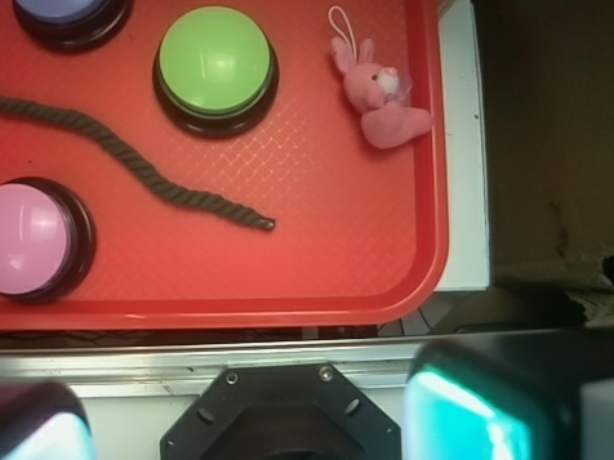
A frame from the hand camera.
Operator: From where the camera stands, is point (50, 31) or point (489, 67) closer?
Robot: Point (50, 31)
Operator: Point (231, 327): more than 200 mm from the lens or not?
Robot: Yes
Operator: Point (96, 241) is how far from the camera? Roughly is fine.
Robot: 276 mm
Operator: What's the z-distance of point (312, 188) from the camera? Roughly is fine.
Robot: 306 mm
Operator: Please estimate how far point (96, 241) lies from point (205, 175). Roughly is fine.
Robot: 88 mm
